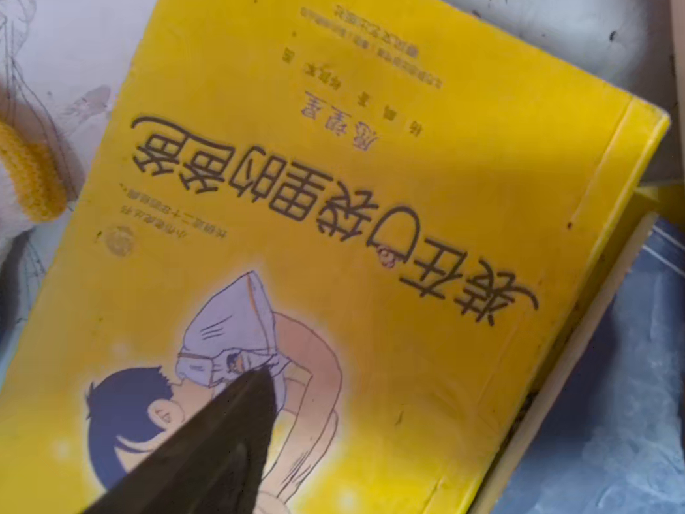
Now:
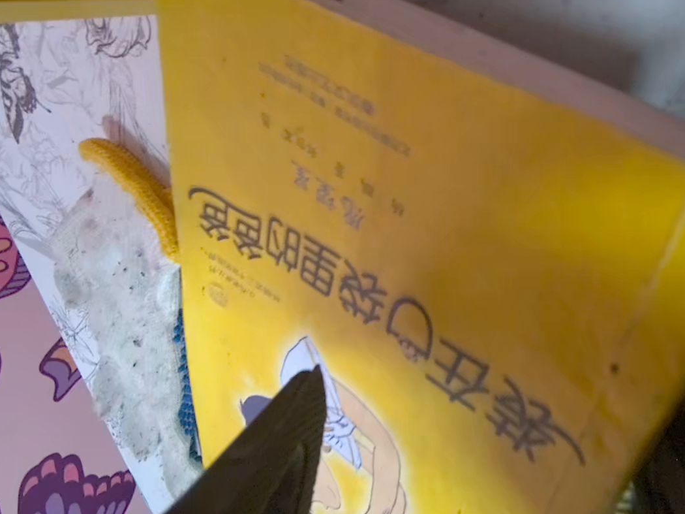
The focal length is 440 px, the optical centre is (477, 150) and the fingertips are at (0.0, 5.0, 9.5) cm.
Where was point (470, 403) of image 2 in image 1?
[440, 293]
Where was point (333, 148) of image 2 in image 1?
[362, 82]
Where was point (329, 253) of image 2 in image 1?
[319, 177]
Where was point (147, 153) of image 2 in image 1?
[13, 99]
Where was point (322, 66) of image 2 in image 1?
[376, 18]
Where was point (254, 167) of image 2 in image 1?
[249, 98]
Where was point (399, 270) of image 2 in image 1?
[399, 183]
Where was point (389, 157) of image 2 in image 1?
[420, 89]
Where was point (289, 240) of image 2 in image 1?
[268, 168]
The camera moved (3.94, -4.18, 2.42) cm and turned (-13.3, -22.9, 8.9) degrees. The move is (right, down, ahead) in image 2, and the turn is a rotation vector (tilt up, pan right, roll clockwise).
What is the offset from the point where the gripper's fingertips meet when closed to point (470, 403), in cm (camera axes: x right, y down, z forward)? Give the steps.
Same point in image 1: (440, 293)
Lens distortion: small
Corrected for the turn = (440, 293) rotated by (13.3, 22.9, -8.9) degrees = (634, 180)
Shift in y = 180 - 403 = -223 px
Pixels from centre = 180 - 150 = 30 px
Depth = (focal length × move down - pixels from centre × move ahead) / shift = (440 × (-4.18) - 30 × 2.42) / (-223) = (-1839.2 - 72.6) / (-223) = -1911.8 / (-223) = 8.6 cm
Right of the camera ≈ -0.1 cm
Down from the camera ≈ 4.6 cm
Offset = (right, down, depth) - fingertips = (-0.1, 4.6, 8.6) - (0.0, 5.0, 9.5) = (-0.1, -0.4, -0.9) cm
If I closed now, would that point be between the fingertips? yes
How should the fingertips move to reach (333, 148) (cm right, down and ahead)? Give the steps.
Same point in image 1: (362, 82)
Lens distortion: small
Corrected for the turn = (362, 82) rotated by (13.3, 22.9, -8.9) degrees = (522, -20)
Shift in x = 522 - 333 = 189 px
Pixels from centre = 522 - 477 = 45 px
Depth = (focal length × move right - pixels from centre × move ahead) / shift = (440 × 3.94 - 45 × 2.42) / 189 = (1733.6 - 108.9) / 189 = 1624.7 / 189 = 8.6 cm
Right of the camera = (x - centre x) × depth / focal length = (333 - 477) × 8.6 / 440 = -2.8 cm
Down from the camera = (y - centre y) × depth / focal length = (148 - 150) × 8.6 / 440 = 0.0 cm
Offset = (right, down, depth) - fingertips = (-2.8, 0.0, 8.6) - (0.0, 5.0, 9.5) = (-2.8, -5.0, -0.9) cm
If I closed now, would that point be between the fingertips? no
